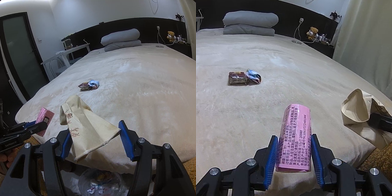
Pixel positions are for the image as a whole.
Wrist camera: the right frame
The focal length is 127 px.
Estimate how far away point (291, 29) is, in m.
1.775
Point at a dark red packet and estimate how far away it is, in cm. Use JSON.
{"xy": [237, 78], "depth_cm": 31.4}
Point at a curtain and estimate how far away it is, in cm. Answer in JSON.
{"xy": [385, 32], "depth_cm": 103.5}
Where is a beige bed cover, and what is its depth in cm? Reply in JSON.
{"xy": [212, 102], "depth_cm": 24.8}
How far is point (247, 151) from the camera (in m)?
0.200
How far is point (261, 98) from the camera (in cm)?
30.5
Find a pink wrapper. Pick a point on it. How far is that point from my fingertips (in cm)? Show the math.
Where the fingertips would meet: at (294, 141), depth: about 13.1 cm
Pink wrapper: at (295, 139), depth: about 10.2 cm
Ahead = object depth - fingertip depth = 10.2 - 13.1 = -2.9 cm
Right of the fingertips: about 0.1 cm
Down from the fingertips: about -0.9 cm
Total distance = sqrt(ahead^2 + right^2 + down^2) = sqrt((-2.9)^2 + 0.1^2 + (-0.9)^2) = 3.0 cm
